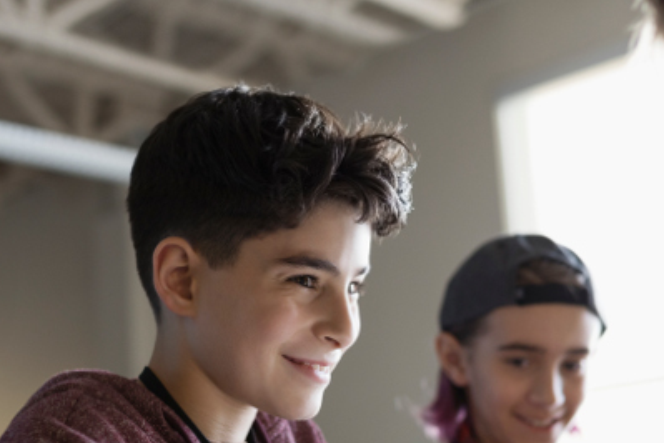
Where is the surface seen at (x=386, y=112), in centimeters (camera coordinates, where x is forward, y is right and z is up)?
(602, 29, 57)

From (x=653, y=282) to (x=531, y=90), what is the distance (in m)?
1.16

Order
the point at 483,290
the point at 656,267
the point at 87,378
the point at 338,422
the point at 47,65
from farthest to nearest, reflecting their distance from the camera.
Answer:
the point at 47,65 → the point at 338,422 → the point at 656,267 → the point at 483,290 → the point at 87,378

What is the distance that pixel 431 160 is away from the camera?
566 cm

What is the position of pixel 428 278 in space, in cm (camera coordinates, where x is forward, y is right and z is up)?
(542, 47, -28)

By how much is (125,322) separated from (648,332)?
10.9 ft

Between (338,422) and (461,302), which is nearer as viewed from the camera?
(461,302)

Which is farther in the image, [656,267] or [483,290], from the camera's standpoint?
[656,267]

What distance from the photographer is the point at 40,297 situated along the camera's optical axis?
797 cm

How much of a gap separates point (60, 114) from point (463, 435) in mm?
6322

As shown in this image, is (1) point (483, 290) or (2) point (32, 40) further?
(2) point (32, 40)

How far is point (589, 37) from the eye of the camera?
5263mm

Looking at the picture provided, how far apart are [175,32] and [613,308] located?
3005 millimetres

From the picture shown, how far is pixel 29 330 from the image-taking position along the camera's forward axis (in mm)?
7962

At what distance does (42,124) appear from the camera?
22.7ft

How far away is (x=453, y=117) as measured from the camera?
569 cm

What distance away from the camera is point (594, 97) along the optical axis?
525 centimetres

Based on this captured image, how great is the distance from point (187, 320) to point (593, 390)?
415 cm

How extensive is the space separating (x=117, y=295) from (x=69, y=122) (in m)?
1.53

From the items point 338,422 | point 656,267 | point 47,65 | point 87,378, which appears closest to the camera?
point 87,378

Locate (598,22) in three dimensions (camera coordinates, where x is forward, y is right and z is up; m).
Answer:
(5.26, 1.22, 0.91)

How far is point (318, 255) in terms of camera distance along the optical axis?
3.83 feet

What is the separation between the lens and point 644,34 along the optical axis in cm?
89
